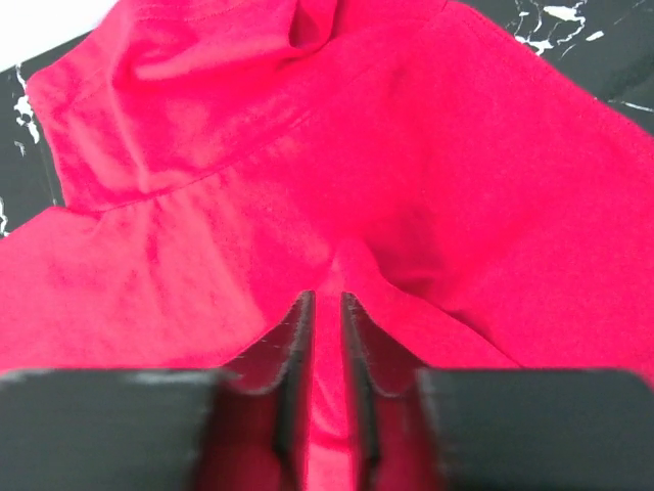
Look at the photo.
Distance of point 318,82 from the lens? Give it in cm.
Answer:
about 18.1 cm
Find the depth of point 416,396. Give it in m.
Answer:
about 0.039 m
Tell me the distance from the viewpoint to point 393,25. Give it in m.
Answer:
about 0.174 m
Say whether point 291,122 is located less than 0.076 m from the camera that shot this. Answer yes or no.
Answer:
no
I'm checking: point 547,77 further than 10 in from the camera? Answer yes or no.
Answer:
no
